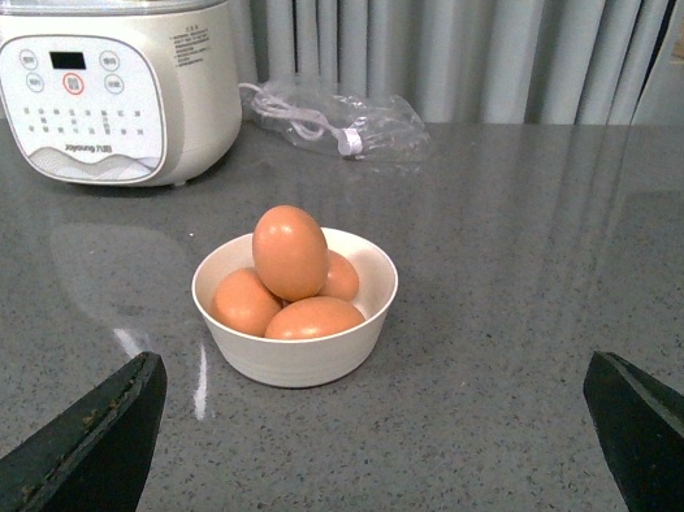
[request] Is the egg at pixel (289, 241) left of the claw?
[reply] yes
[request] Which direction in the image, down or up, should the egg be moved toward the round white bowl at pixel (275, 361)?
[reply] down
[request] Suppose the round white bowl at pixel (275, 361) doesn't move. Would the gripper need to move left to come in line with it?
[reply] yes
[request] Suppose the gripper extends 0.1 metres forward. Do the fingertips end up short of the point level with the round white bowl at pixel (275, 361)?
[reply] yes
